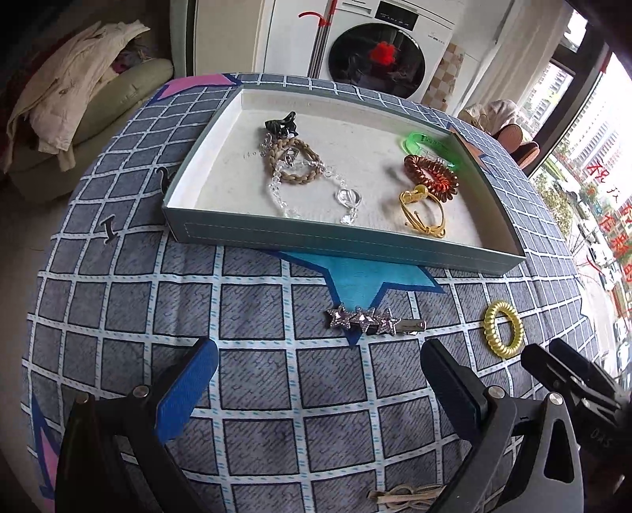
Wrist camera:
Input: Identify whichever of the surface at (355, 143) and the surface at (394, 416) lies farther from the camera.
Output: the surface at (355, 143)
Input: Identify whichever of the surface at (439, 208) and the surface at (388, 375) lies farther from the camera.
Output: the surface at (439, 208)
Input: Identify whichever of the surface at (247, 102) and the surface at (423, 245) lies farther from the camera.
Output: the surface at (247, 102)
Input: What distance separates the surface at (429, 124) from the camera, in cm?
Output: approximately 26.2 cm
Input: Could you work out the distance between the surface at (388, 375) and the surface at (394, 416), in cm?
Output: approximately 2.7 cm
